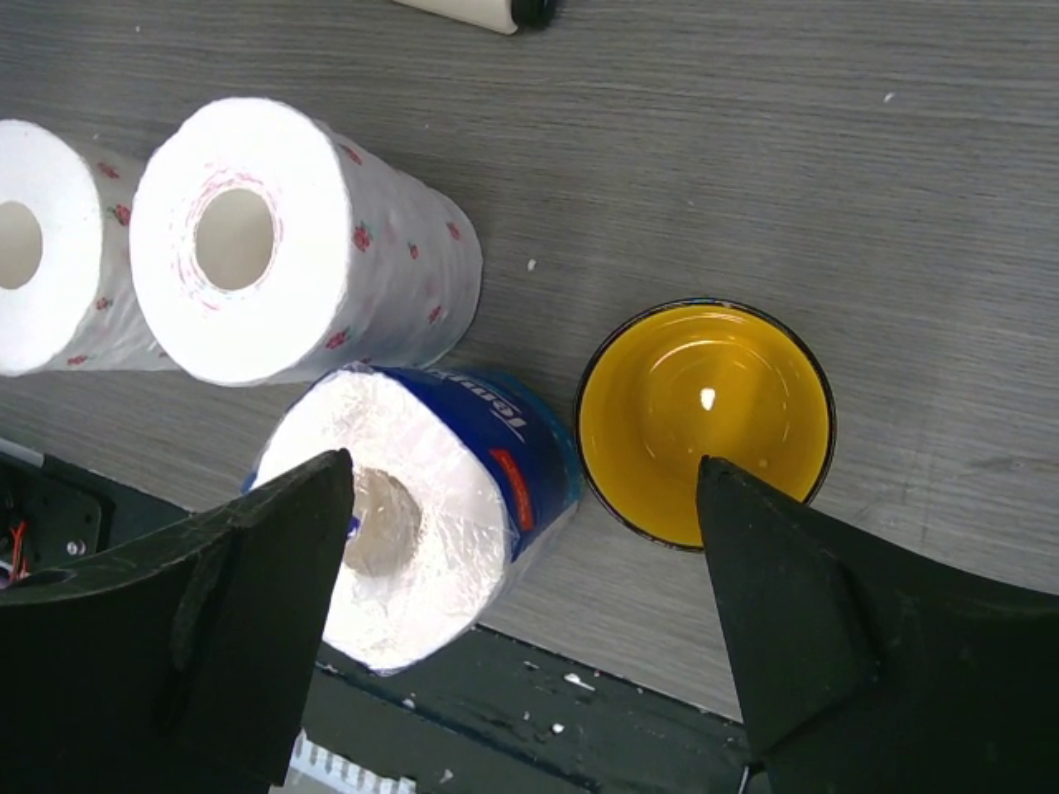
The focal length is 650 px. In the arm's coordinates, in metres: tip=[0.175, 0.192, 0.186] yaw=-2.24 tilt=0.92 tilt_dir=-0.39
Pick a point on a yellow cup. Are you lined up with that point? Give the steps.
Yellow cup: pixel (704, 414)
Going straight down, the gripper lands at: (619, 442)
Error right in the image ≈ 0.027 m
Error up in the image ≈ 0.010 m
Image right, in the arm's axes = (cos(yaw), sin(yaw)) = (cos(-2.24), sin(-2.24)) = (-0.620, -0.784)
Image up, in the arm's axes = (-sin(yaw), cos(yaw)) = (0.784, -0.620)
Move = error right × image right + error up × image up = 0.027 × (-0.620, -0.784) + 0.010 × (0.784, -0.620) = (-0.009, -0.027) m
Goal = tip + move = (0.175, 0.192) + (-0.009, -0.027) = (0.166, 0.165) m
Distance to move = √((-0.009)² + (-0.027)²) = 0.028 m
Lined up (within 0.02 m)? 0.028 ≥ 0.02, so no
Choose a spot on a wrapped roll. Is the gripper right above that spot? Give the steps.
Wrapped roll: pixel (431, 497)
Going straight down, the gripper lands at: (619, 442)
Error right in the image ≈ -0.054 m
Error up in the image ≈ -0.017 m
Image right, in the arm's axes = (cos(yaw), sin(yaw)) = (cos(-2.24), sin(-2.24)) = (-0.620, -0.784)
Image up, in the arm's axes = (-sin(yaw), cos(yaw)) = (0.784, -0.620)
Move = error right × image right + error up × image up = -0.054 × (-0.620, -0.784) + (-0.017) × (0.784, -0.620) = (0.020, 0.053) m
Goal = tip + move = (0.175, 0.192) + (0.020, 0.053) = (0.195, 0.245) m
Distance to move = √(0.020² + 0.053²) = 0.057 m
Lined up (within 0.02 m)? 0.057 ≥ 0.02, so no
